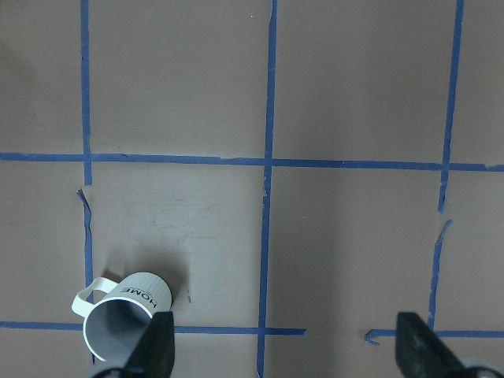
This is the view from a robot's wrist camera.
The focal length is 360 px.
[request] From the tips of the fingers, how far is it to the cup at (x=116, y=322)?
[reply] 38.5 centimeters.
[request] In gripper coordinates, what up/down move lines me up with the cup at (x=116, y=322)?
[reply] 14.7 centimeters down.
